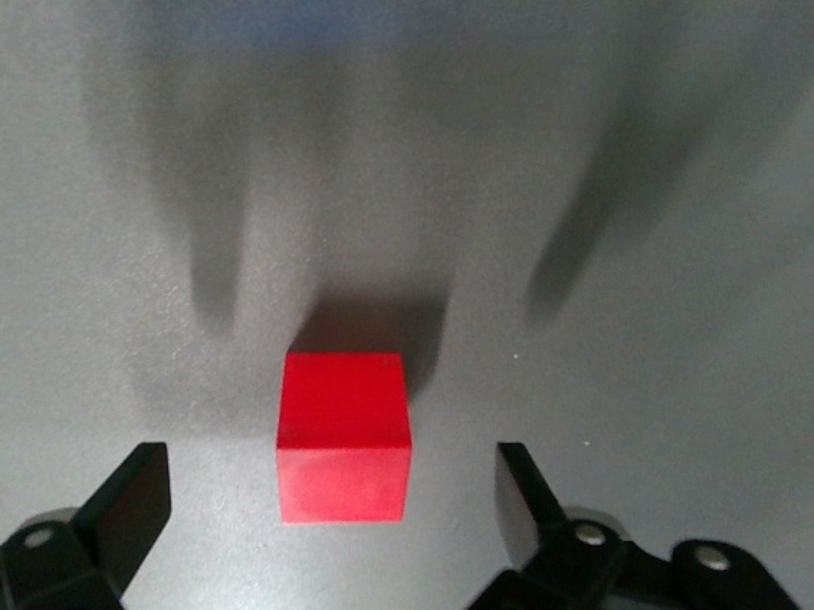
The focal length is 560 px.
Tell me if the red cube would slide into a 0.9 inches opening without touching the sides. No
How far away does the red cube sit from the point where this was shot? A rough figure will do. 6 inches
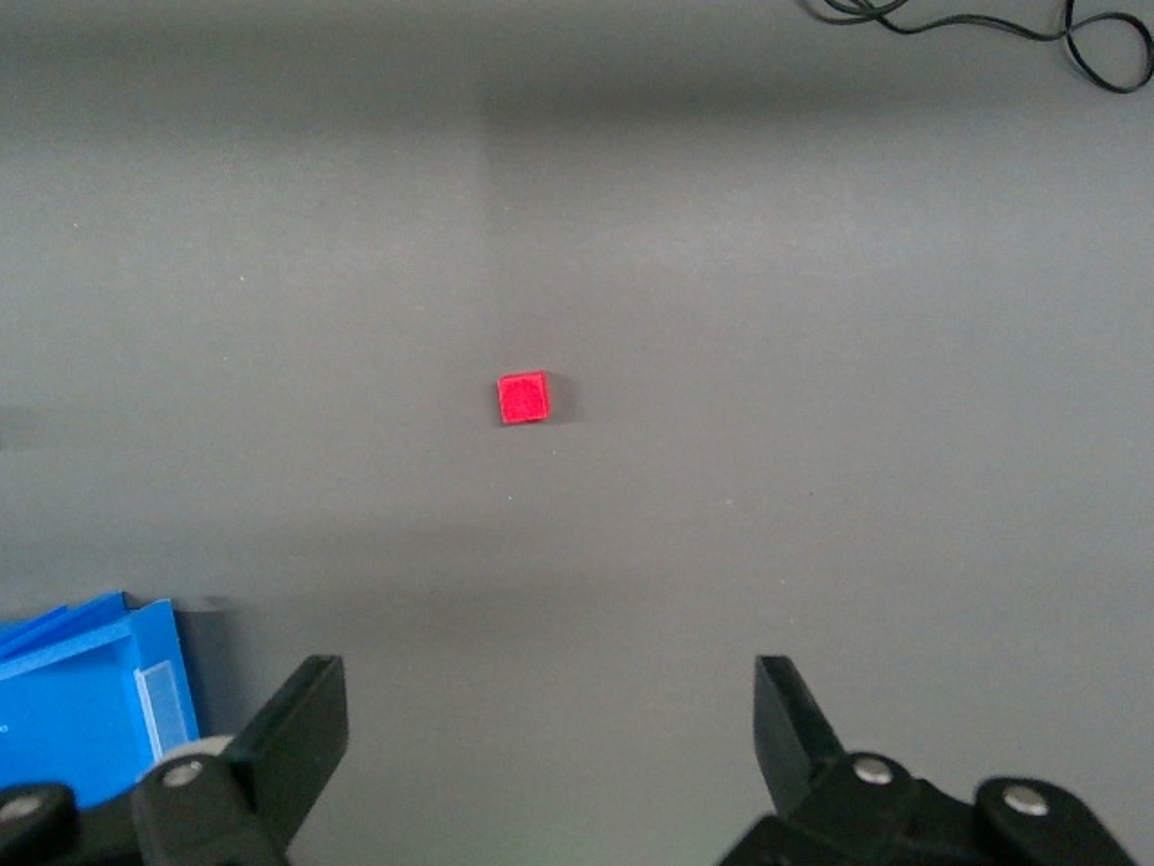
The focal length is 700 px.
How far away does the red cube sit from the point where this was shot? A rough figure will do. 22 inches
